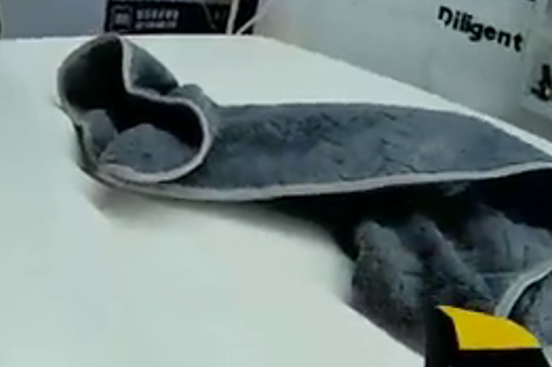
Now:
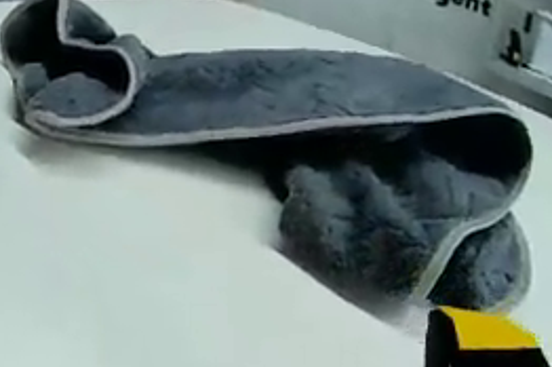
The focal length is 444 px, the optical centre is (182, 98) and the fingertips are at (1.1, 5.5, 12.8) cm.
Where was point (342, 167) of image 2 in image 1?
[408, 223]
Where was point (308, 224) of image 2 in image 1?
[380, 281]
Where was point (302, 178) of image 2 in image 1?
[371, 234]
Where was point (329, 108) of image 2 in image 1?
[396, 165]
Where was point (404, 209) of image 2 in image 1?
[466, 264]
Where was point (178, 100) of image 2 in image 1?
[248, 153]
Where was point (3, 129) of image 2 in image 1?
[69, 177]
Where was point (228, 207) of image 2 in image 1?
[301, 263]
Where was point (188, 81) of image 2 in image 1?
[256, 135]
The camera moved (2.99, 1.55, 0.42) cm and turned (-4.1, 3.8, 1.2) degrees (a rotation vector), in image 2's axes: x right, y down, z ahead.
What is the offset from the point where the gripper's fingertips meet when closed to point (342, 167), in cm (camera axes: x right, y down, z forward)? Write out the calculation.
In image 1: (408, 223)
Lens distortion: too large to triangulate
Estimated depth ≈ 26.0 cm
Right of the camera ≈ 9.9 cm
Down from the camera ≈ 4.3 cm
Offset = (right, down, depth) - fingertips = (9.9, 4.3, 26.0) - (1.1, 5.5, 12.8) = (8.8, -1.2, 13.2) cm
Between the fingers? no
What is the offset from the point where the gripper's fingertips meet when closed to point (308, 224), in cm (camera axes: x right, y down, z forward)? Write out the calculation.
In image 1: (380, 281)
Lens distortion: too large to triangulate
Estimated depth ≈ 22.0 cm
Right of the camera ≈ 6.6 cm
Down from the camera ≈ 6.6 cm
Offset = (right, down, depth) - fingertips = (6.6, 6.6, 22.0) - (1.1, 5.5, 12.8) = (5.5, 1.1, 9.2) cm
Between the fingers? no
